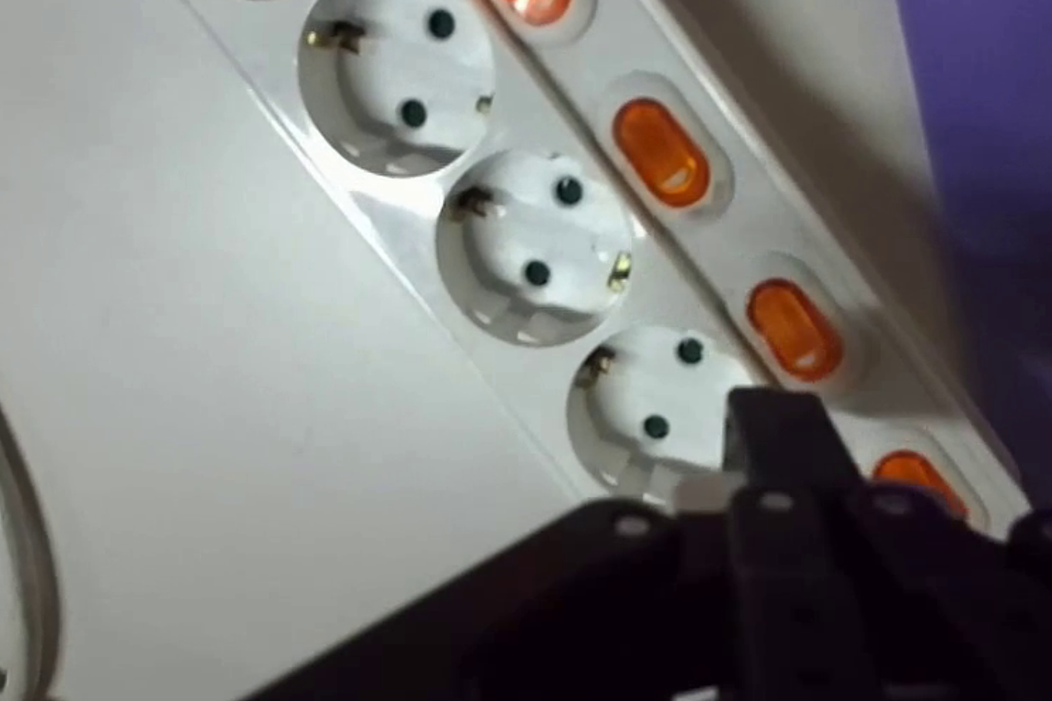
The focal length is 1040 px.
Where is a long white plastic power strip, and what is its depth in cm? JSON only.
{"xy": [445, 78], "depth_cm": 20.9}
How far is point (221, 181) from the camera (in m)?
0.253
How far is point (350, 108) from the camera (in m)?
0.213
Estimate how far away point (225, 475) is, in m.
0.278
